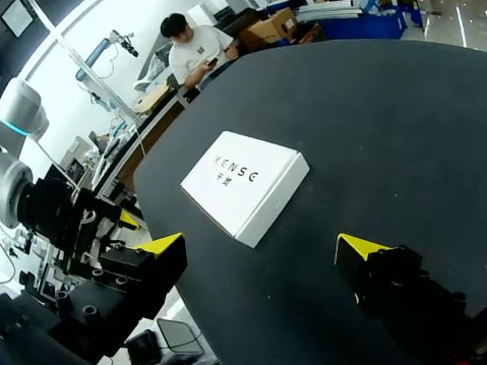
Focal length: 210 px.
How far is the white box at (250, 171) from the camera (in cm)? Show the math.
Actual size ≈ 14.2 cm
Opposite edges: (214, 219), (272, 144)
Size in the image = √((272 - 214)² + (219 - 144)²) = 95 px
Distance = focal length × actual size / size in the image = 210 × 14.2 / 95 = 31.4 cm
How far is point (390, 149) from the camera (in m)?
0.253
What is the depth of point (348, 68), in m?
0.424
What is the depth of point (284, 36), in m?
1.886
